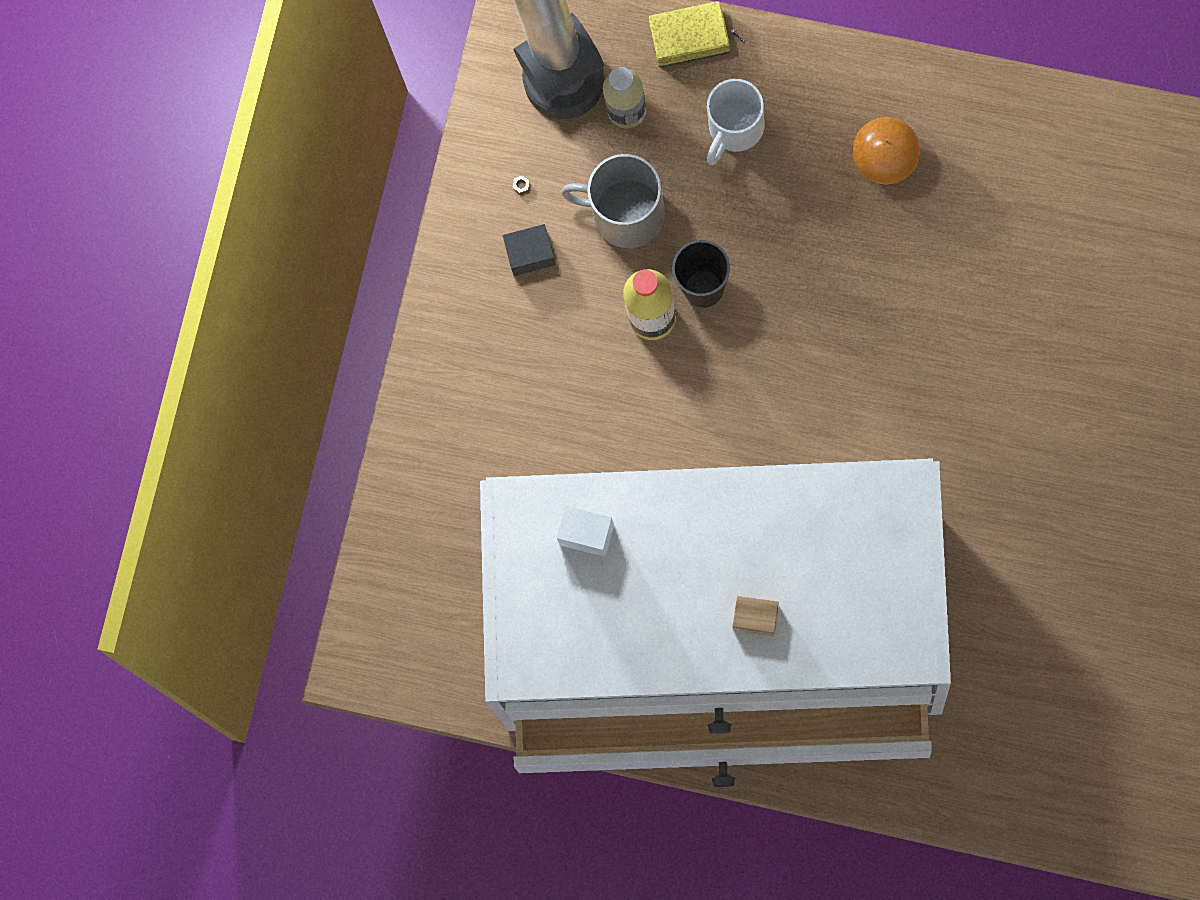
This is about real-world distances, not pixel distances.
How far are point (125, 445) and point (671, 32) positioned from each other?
120.5 centimetres

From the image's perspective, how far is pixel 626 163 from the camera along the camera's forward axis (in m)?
4.204

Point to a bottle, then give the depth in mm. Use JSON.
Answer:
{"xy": [649, 304], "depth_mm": 4099}

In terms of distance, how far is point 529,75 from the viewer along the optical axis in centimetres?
422.4

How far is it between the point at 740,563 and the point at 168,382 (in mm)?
736

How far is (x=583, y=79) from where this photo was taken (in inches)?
168.06

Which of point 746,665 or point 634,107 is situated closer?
point 746,665

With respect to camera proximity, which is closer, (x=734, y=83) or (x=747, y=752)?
(x=747, y=752)

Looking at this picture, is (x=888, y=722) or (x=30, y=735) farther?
(x=30, y=735)

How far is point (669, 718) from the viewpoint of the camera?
4.035 m

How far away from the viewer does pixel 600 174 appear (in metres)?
4.203

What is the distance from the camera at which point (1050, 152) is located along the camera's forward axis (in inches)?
167.57

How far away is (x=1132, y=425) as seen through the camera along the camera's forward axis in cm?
418.0

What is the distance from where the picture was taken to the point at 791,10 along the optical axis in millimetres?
5092

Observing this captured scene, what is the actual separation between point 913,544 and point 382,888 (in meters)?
1.308

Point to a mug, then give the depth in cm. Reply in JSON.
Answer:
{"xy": [734, 117], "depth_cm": 428.8}

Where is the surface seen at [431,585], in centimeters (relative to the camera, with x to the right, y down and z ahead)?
(-20.9, 16.8, 419.7)

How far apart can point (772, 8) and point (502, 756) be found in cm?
119.4

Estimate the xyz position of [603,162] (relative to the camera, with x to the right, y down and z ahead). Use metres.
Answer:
(0.004, -0.354, 4.174)
